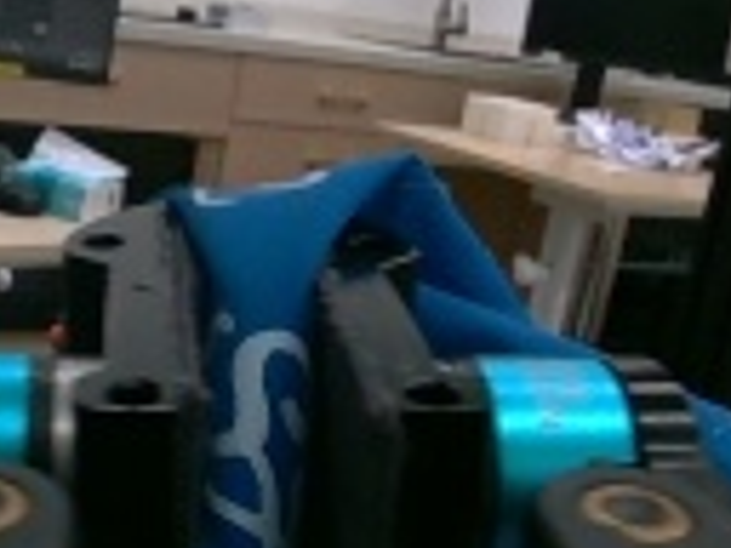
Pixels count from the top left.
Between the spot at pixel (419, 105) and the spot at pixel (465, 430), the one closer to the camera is the spot at pixel (465, 430).
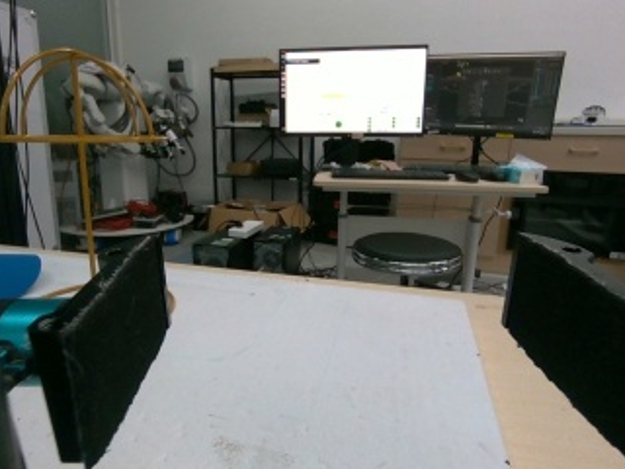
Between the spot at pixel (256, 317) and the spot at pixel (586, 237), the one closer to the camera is the spot at pixel (256, 317).
